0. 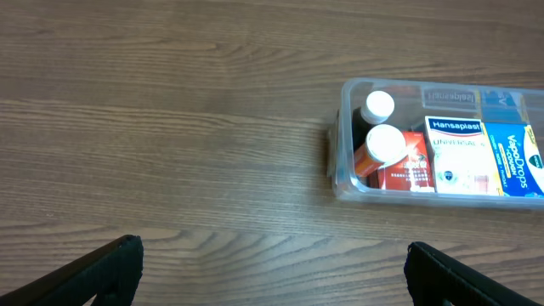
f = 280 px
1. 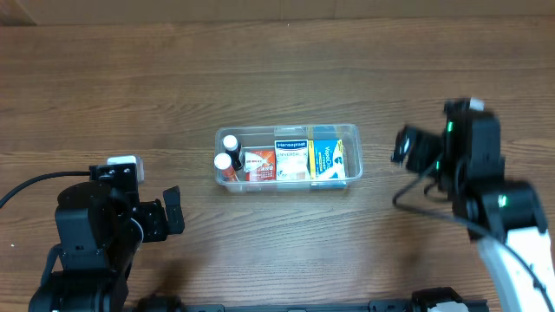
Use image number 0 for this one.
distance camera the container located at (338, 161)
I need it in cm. 31.3 centimetres
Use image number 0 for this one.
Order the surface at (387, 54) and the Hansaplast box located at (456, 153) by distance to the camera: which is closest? the Hansaplast box located at (456, 153)
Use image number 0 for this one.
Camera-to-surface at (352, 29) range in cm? 46.1 centimetres
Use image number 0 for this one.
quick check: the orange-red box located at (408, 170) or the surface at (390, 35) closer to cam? the orange-red box located at (408, 170)
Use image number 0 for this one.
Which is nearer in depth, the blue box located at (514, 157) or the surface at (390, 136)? the surface at (390, 136)
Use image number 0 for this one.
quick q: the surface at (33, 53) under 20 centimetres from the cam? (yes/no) no
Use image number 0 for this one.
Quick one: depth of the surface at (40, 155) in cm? 35.4 centimetres
